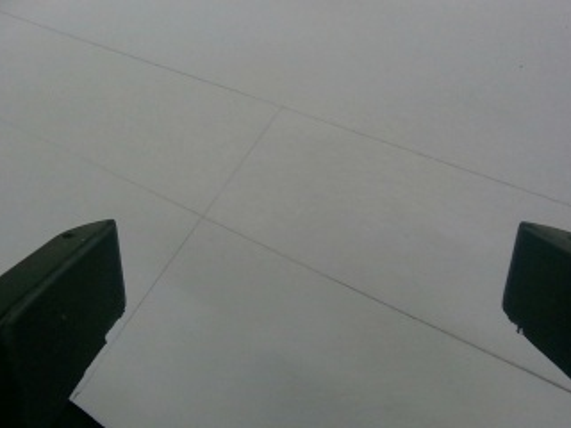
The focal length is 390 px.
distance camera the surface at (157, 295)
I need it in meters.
about 0.198 meters
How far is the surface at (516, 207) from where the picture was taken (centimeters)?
about 20.8 centimeters
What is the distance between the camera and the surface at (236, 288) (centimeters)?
about 19.7 centimeters
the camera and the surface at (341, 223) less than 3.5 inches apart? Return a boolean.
false
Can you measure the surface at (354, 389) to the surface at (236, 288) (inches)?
about 2.9 inches
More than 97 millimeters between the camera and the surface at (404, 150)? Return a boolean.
true
